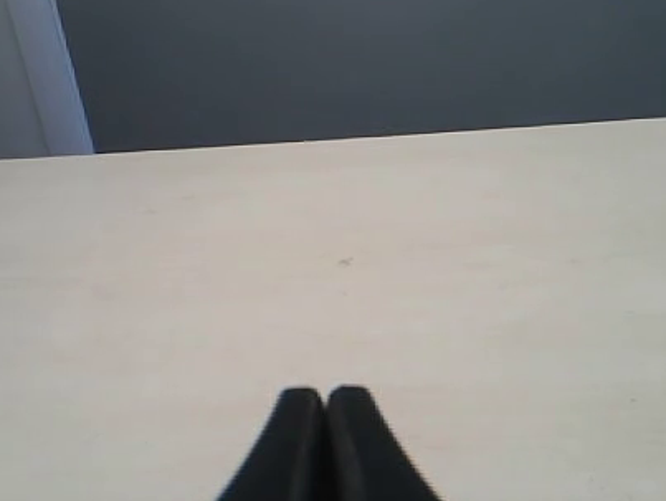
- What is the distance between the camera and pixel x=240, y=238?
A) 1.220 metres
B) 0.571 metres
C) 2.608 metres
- B
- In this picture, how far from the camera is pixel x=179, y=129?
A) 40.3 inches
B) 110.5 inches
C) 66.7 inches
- A
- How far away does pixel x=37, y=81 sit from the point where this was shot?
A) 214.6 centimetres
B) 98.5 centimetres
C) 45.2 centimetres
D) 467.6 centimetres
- B
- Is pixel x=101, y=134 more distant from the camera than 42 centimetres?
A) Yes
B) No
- A
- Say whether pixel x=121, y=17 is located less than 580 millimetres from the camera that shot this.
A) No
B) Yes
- A
